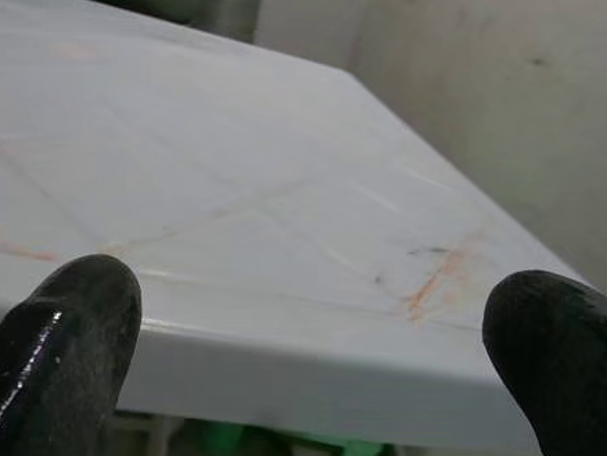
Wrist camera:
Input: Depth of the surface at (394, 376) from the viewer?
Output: About 24.2 cm
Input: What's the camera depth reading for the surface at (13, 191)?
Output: About 25.7 cm
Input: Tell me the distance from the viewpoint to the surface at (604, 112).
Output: About 84.4 cm
